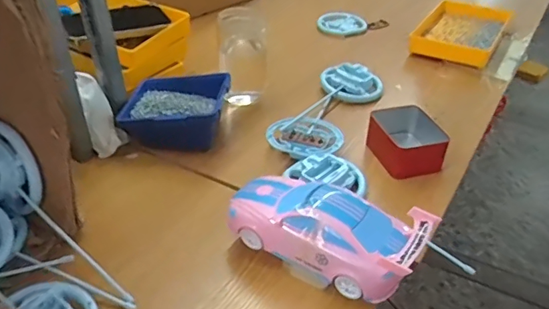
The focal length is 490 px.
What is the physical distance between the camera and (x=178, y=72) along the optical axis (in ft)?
2.626

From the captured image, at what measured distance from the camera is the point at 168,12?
2.661 feet

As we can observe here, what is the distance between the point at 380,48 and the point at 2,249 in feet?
2.369

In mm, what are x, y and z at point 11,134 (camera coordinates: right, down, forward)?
(-272, -21, 504)

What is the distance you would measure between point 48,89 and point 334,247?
30.6 centimetres

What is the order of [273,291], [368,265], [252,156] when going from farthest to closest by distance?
[252,156] → [273,291] → [368,265]

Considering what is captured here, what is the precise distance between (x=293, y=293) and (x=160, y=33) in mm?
477

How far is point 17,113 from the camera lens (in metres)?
0.504

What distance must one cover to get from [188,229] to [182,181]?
73 mm

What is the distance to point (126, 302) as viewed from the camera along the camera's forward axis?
1.545 feet

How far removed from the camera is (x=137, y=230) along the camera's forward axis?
592 mm

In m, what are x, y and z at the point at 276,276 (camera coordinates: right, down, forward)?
(0.002, 0.130, 0.509)

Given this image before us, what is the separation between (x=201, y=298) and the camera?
49.0 centimetres

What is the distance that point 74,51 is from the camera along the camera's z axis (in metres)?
0.744

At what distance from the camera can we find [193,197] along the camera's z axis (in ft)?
2.011

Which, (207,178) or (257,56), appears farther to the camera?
(257,56)

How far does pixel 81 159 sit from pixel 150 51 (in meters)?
0.208

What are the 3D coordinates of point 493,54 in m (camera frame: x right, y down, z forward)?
(0.390, -0.177, 0.873)

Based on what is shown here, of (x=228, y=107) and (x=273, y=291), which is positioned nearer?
(x=273, y=291)

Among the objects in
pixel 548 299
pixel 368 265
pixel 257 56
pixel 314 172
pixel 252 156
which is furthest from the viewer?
pixel 548 299

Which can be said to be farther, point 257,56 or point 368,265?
point 257,56

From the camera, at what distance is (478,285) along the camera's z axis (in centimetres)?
133.5

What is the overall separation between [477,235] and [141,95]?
1158 mm
